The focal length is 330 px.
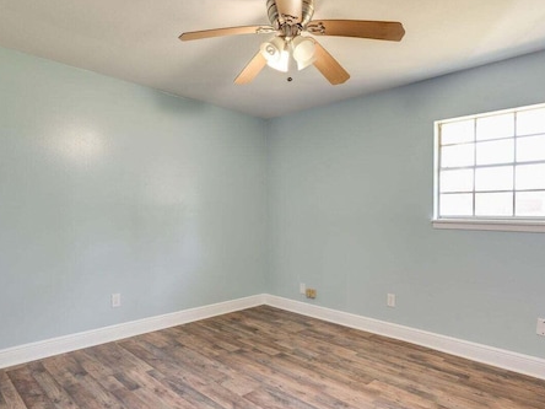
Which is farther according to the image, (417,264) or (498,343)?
(417,264)

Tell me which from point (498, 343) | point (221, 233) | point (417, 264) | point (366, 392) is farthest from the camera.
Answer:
point (221, 233)

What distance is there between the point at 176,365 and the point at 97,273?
1142 millimetres

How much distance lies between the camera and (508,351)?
2607 mm

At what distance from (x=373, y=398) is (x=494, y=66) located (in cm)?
272

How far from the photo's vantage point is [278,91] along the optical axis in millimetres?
3489

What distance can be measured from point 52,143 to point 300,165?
2587 mm

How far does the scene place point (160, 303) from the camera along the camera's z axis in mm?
3484

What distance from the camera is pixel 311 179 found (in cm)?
405

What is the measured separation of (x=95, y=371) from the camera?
252cm

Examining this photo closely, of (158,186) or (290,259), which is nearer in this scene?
(158,186)

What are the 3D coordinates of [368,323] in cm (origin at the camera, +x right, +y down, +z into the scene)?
(100, 124, 344)

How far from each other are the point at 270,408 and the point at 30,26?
2985 mm

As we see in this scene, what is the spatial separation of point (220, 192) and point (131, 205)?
1095 millimetres

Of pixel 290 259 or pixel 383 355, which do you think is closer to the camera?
pixel 383 355

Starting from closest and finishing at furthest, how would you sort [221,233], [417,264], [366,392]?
1. [366,392]
2. [417,264]
3. [221,233]

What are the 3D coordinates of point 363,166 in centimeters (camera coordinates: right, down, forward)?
(97, -40, 356)

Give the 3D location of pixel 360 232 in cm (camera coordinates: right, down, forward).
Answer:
(94, 30, 357)

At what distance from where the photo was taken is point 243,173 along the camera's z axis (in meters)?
4.32

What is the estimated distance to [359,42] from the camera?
95.2 inches

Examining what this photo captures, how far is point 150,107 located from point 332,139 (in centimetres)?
199

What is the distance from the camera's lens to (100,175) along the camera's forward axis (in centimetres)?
309

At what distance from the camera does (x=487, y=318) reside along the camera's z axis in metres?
2.72
